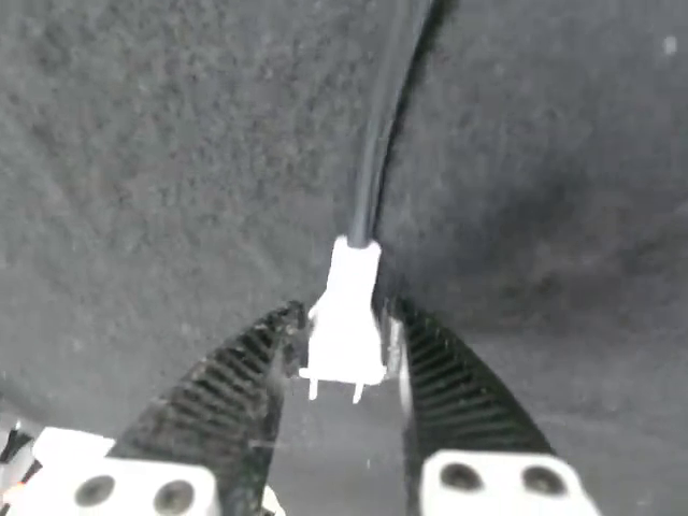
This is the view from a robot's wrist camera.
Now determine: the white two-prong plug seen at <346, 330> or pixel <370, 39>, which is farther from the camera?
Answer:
the white two-prong plug seen at <346, 330>
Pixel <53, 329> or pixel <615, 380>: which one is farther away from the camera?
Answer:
pixel <53, 329>
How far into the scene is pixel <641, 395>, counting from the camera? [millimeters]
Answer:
124 mm
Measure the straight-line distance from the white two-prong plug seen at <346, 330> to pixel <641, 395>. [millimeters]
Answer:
77 mm
